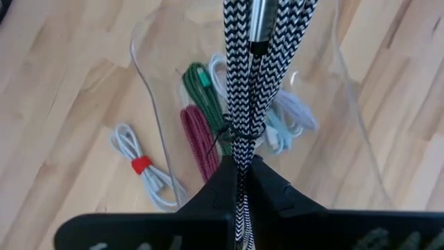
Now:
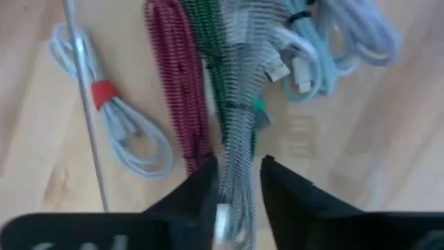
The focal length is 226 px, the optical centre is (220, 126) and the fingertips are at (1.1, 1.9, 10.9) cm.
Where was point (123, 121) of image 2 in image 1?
[156, 180]
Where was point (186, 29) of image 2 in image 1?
[205, 123]
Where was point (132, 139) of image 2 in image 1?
[161, 190]
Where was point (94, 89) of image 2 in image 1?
[137, 161]
